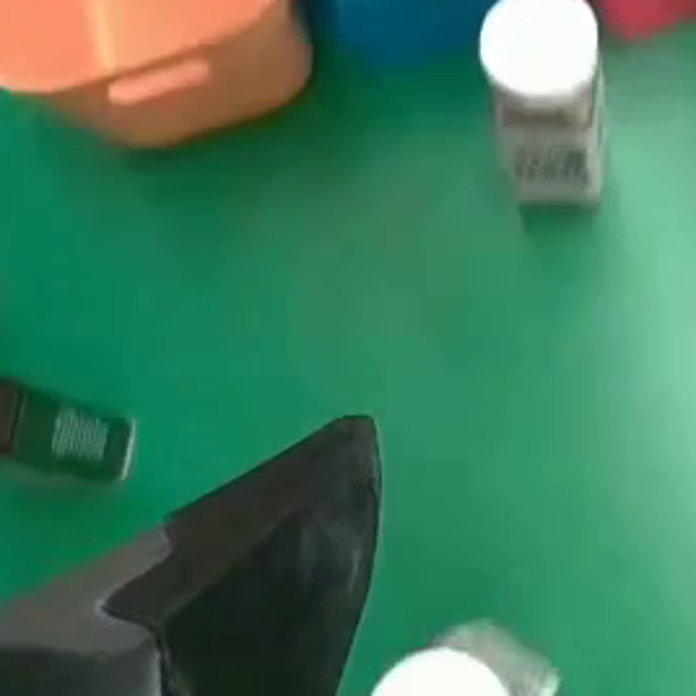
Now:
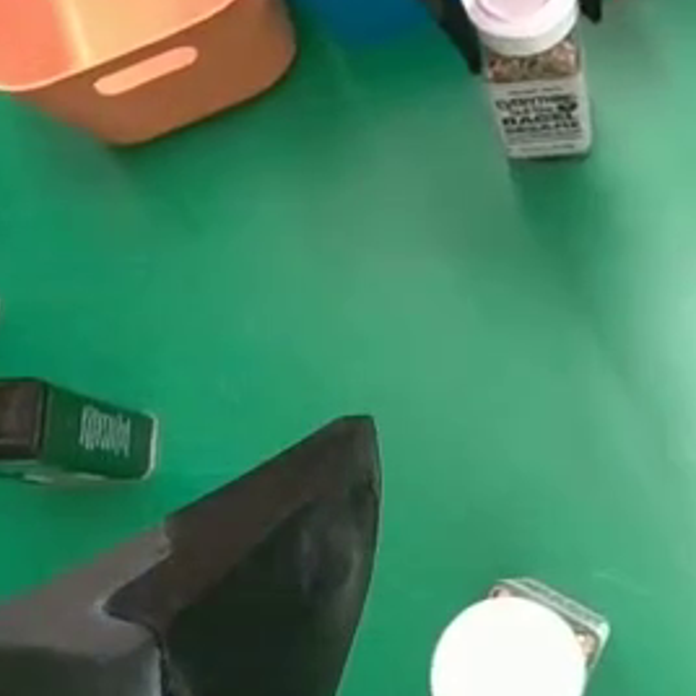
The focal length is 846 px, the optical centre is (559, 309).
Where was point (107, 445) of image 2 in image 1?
[81, 447]
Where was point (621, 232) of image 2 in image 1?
[615, 283]
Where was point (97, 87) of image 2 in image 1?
[111, 95]
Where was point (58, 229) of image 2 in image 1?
[61, 228]
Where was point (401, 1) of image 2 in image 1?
[424, 28]
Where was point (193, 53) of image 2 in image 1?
[207, 69]
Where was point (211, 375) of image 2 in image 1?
[194, 388]
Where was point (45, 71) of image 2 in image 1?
[63, 74]
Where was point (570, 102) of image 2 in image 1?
[581, 155]
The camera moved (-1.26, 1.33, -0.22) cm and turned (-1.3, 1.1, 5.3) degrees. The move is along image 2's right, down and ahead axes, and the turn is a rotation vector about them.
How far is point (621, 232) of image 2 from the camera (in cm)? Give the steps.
Match in image 1: (615, 283)
Lens distortion: small
With the camera's turn undone = (615, 283) rotated by (1.3, -1.1, -5.3) degrees = (595, 260)
Shift in y = 260 - 232 = 28 px
Pixels from centre = 260 - 309 = -49 px
Depth = (focal length × move down - pixels from centre × move ahead) / shift = (846 × 1.33 - (-49) × (-0.22)) / 28 = (1125.18 - 10.78) / 28 = 1114.4 / 28 = 39.8 cm
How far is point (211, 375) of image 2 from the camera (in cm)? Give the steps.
Match in image 1: (194, 388)
Lens distortion: small
With the camera's turn undone = (194, 388) rotated by (1.3, -1.1, -5.3) degrees = (184, 404)
Shift in y = 404 - 375 = 29 px
Pixels from centre = 404 - 309 = 95 px
Depth = (focal length × move down - pixels from centre × move ahead) / shift = (846 × 1.33 - 95 × (-0.22)) / 29 = (1125.18 - (-20.9)) / 29 = 1146.08 / 29 = 39.5 cm
